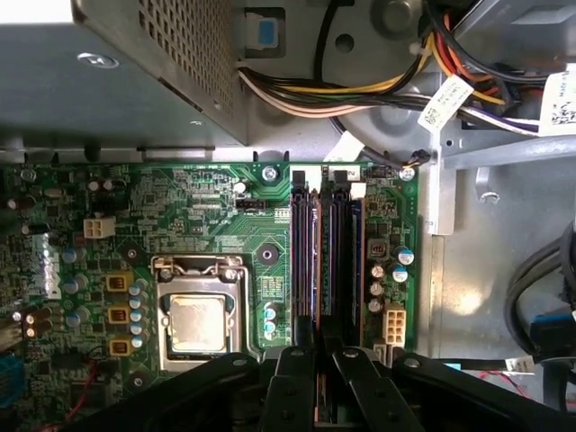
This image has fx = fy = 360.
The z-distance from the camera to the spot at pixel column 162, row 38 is 7.5 centimetres.
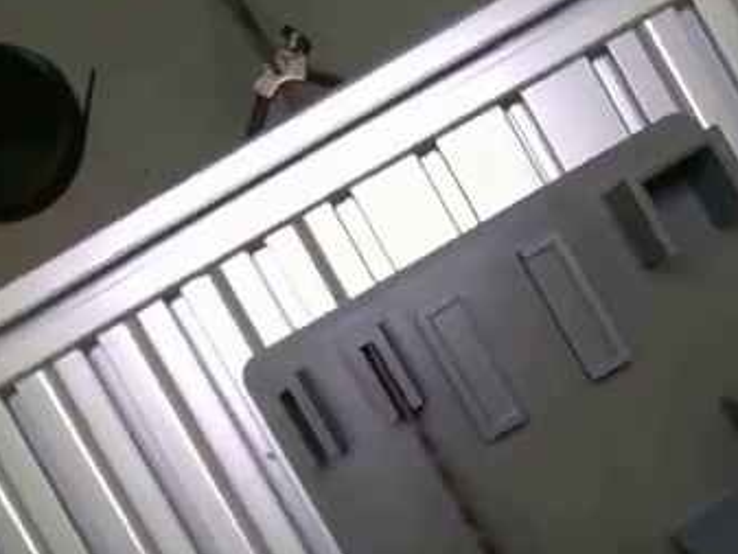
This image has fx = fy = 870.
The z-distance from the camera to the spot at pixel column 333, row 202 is 35.9 centimetres.
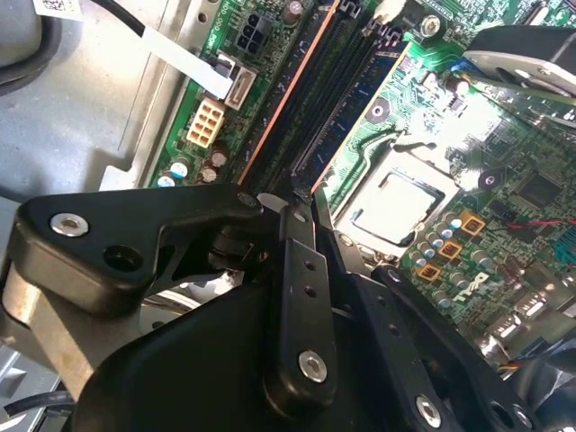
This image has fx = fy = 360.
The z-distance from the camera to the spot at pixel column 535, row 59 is 9.9 centimetres.
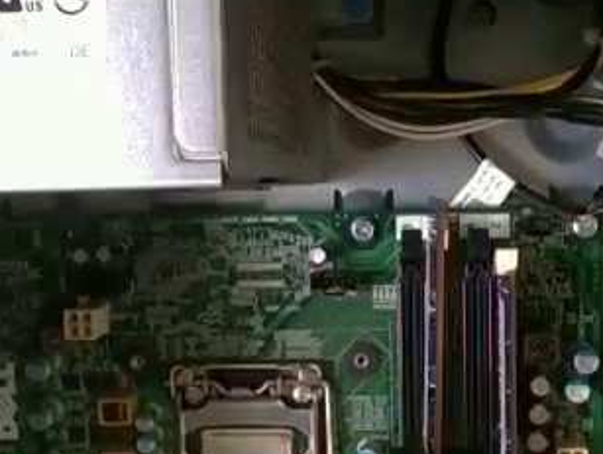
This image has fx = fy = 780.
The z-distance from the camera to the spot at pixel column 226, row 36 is 11.4 centimetres.
